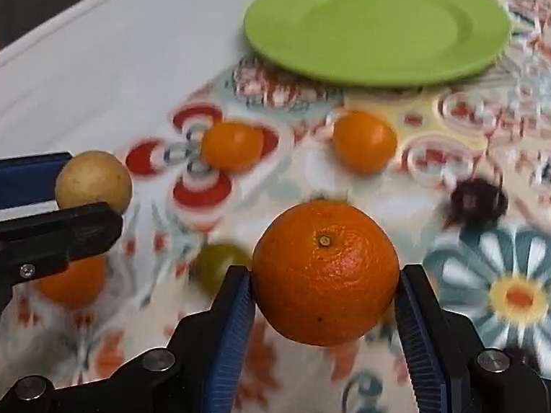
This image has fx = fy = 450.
Which one would be bigger if you held them side by side, the dark purple fruit located at 476,202 or the orange located at 324,267?
A. the orange
B. the dark purple fruit
A.
Direction check: does moving the dark purple fruit located at 476,202 to the orange located at 324,267 mean going left or right in the image?
A. left
B. right
A.
The dark purple fruit located at 476,202 stays where it is. Does the green plate located at 360,26 need to be moved left or right to reach it?
A. left
B. right
B.
So to get the dark purple fruit located at 476,202 to the orange located at 324,267, are we moving it closer to the camera or farther from the camera?
A. closer
B. farther
A.
The orange located at 324,267 is where the green plate located at 360,26 needs to go. Does it have to move closer to the camera or farther from the camera?
A. farther
B. closer
B.
which way does the dark purple fruit located at 476,202 move in the image to get to the green plate located at 360,26, up or down?
A. down
B. up
B.
